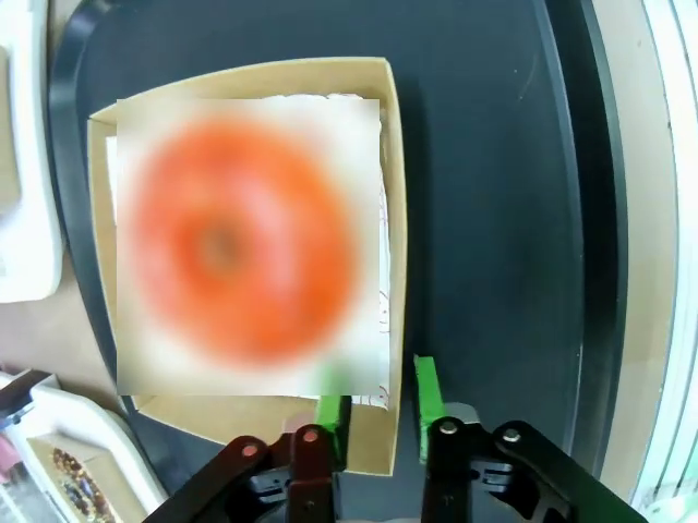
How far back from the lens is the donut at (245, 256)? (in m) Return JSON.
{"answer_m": 0.131}
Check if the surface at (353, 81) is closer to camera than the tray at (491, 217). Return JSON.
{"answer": true}
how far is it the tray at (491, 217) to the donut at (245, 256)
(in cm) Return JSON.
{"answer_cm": 8.8}
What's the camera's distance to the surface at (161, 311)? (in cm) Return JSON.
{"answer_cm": 14.3}
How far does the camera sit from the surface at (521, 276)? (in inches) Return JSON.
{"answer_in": 5.5}
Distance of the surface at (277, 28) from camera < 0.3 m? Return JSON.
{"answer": true}
